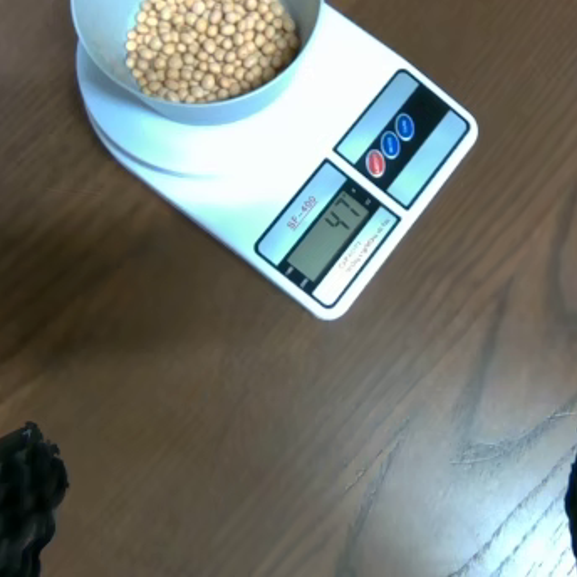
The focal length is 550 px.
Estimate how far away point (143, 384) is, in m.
0.303
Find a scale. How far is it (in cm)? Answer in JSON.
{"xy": [306, 181], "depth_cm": 30.7}
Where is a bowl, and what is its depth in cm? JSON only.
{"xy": [104, 4], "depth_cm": 27.2}
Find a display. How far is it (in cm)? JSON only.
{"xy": [339, 223], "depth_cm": 30.7}
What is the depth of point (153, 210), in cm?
32.3
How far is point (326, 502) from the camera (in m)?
0.296
